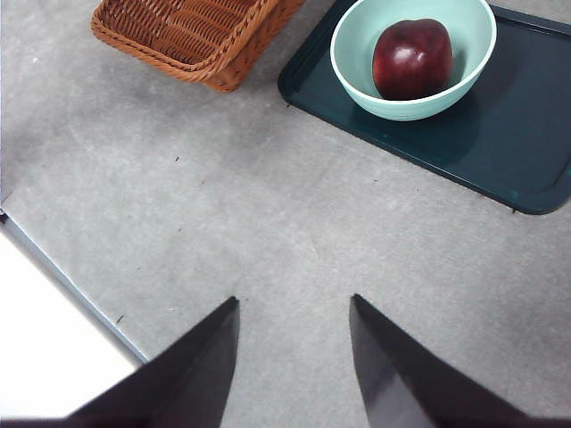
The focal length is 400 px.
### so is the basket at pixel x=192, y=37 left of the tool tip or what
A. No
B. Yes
B. Yes

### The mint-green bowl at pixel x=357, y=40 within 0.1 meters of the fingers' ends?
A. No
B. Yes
A. No

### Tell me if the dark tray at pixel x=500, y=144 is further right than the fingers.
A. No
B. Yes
B. Yes

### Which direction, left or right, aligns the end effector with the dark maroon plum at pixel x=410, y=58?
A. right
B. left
A. right

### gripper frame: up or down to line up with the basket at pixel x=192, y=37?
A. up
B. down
A. up

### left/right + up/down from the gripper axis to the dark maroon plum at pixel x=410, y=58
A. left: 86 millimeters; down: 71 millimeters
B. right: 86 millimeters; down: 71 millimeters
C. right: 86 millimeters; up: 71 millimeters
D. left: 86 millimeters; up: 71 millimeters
C. right: 86 millimeters; up: 71 millimeters

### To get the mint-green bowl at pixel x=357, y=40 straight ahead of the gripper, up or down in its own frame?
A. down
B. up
B. up

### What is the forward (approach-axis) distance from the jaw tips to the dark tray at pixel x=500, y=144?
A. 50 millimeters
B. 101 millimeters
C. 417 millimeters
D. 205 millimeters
D. 205 millimeters

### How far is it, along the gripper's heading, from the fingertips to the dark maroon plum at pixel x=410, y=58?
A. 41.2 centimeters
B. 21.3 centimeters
B. 21.3 centimeters

